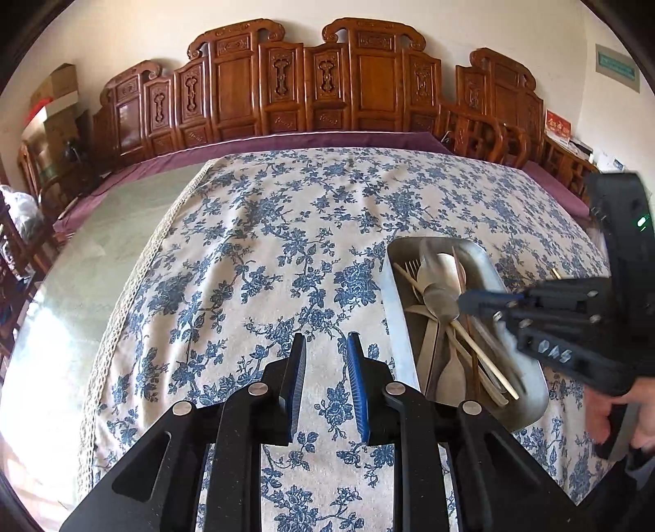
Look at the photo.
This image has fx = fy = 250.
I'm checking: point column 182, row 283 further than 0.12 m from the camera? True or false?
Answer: true
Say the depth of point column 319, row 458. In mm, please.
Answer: approx. 162 mm
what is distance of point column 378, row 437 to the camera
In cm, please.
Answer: approx. 6.5 cm
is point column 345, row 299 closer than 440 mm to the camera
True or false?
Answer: true
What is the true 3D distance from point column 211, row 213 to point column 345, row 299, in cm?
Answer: approx. 28.5 cm
